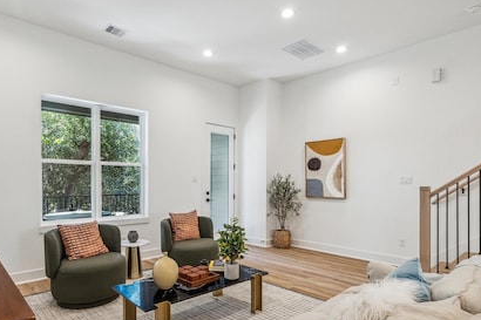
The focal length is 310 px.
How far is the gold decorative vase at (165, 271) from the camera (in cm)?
248.6
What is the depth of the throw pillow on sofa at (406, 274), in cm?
166.1
